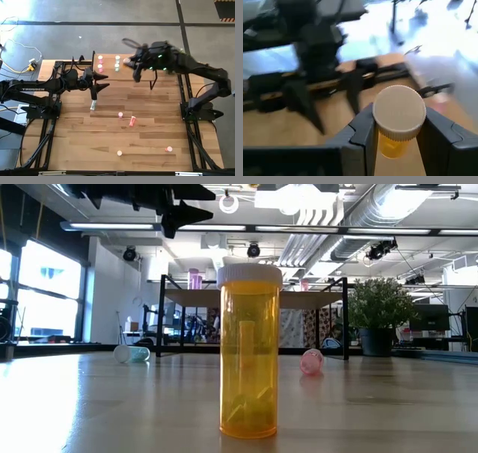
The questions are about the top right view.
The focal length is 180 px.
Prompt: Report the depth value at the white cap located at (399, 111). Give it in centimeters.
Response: 8.3 cm.

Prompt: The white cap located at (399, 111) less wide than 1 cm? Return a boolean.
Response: False

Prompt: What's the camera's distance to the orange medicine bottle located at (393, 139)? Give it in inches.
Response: 3.3 in.

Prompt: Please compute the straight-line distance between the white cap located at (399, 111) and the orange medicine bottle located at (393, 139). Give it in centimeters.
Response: 1.4 cm.

